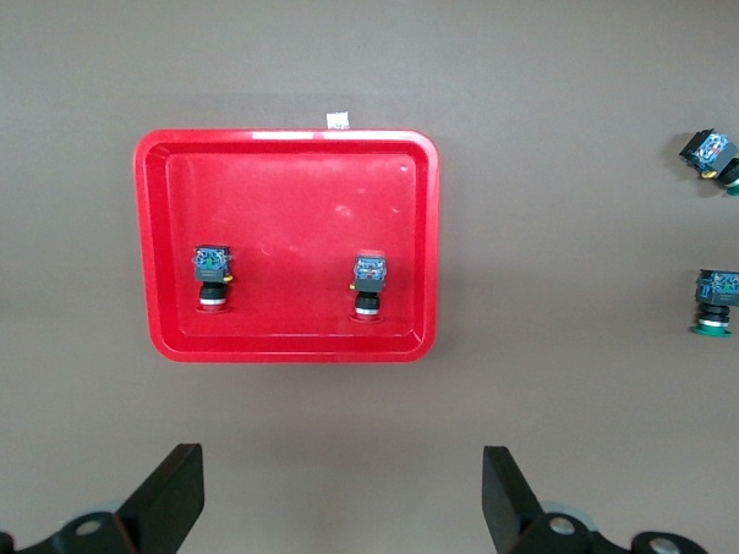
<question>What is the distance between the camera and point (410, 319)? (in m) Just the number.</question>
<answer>0.571</answer>
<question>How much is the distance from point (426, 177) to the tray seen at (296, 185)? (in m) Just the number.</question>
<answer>0.147</answer>
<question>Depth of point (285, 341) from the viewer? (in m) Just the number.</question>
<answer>0.568</answer>
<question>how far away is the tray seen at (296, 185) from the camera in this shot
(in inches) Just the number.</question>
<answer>21.3</answer>
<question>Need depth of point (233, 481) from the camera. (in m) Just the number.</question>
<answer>0.616</answer>
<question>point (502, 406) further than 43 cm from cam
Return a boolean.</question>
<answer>true</answer>
